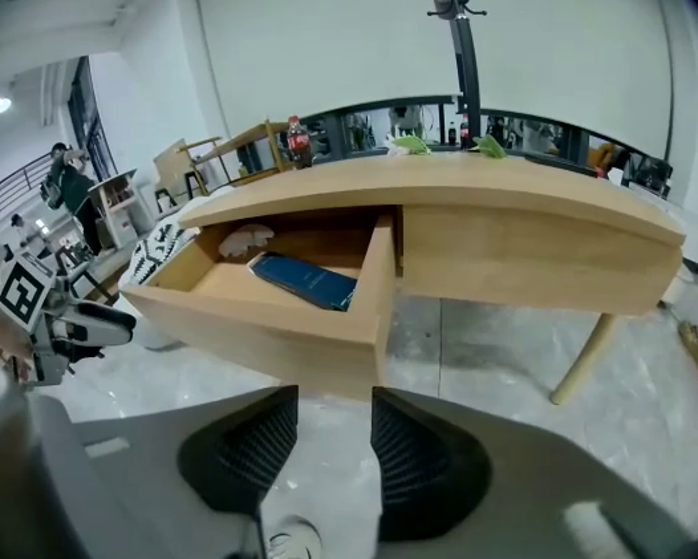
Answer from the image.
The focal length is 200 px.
what depth is the point at (276, 298) at
Round it.
23 centimetres.

what depth is the point at (500, 315) at
Round it.
55 centimetres.

what depth is the book at (304, 280) at
Round it.
21 centimetres.

what depth is the point at (511, 217) at
Round it.
14 centimetres.

what depth is the point at (423, 323) at
Round it.
58 centimetres.

